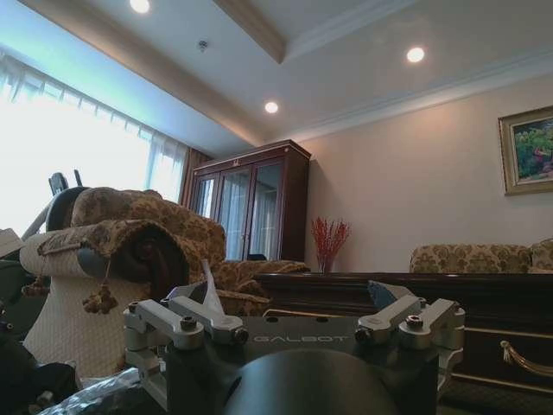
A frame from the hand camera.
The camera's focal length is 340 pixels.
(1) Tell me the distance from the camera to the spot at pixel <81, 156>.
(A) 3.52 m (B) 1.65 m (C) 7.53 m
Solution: A
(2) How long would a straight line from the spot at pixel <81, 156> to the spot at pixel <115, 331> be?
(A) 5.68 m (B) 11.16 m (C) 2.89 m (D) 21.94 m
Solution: C
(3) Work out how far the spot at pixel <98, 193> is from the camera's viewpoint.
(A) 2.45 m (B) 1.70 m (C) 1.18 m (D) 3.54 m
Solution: B
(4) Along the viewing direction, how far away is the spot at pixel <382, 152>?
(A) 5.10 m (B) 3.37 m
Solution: B
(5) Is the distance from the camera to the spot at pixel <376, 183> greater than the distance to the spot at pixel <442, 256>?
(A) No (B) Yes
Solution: B
